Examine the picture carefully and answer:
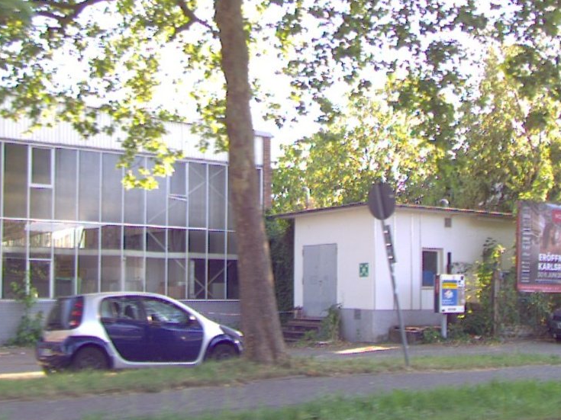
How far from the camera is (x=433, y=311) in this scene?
2197cm

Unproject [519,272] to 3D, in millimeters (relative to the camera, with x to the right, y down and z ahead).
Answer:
(6970, 1808, 22553)

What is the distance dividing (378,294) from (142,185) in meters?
9.48

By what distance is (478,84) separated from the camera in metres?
13.3

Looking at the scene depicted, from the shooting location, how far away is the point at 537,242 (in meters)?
23.0

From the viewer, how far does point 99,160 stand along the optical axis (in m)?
25.6

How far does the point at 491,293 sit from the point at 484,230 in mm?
2526

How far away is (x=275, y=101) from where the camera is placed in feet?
51.8

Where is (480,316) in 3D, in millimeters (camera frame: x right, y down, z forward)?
(5712, 2978, 21920)

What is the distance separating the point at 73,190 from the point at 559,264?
15.7 m

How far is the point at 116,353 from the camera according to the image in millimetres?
9615

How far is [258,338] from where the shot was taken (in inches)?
432

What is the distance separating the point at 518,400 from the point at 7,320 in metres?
18.8

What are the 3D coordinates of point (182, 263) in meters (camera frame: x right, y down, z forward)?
(-3.62, 1.88, 27.15)

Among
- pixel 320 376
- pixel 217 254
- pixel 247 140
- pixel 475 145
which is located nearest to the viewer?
pixel 320 376

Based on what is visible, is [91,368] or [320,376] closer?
[320,376]

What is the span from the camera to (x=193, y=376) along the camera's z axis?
8134 millimetres

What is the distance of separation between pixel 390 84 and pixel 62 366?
24.9 feet

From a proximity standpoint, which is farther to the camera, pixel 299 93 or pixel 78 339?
pixel 299 93

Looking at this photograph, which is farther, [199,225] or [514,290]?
[199,225]

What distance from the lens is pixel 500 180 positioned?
38057 millimetres

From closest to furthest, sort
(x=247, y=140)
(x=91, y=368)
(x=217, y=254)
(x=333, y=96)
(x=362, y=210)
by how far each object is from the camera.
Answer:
1. (x=91, y=368)
2. (x=247, y=140)
3. (x=333, y=96)
4. (x=362, y=210)
5. (x=217, y=254)

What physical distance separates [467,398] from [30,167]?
19779 mm
